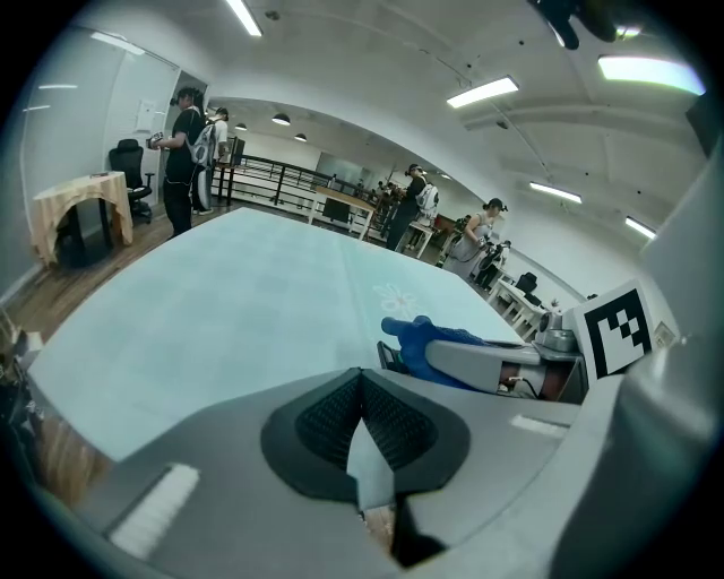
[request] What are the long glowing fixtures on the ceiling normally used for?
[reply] Lighting the room
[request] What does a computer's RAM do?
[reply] Temporarily holds data in use
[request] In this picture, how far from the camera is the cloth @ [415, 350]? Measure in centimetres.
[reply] 16.9 centimeters
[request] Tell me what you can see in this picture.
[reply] A fisheye view over a gripper shows a large pale blue-green surface in a bright room, with several people standing around and furniture in the background.
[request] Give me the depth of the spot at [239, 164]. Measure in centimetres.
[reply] 229.4 centimeters
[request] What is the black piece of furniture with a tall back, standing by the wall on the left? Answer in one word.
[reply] Chair
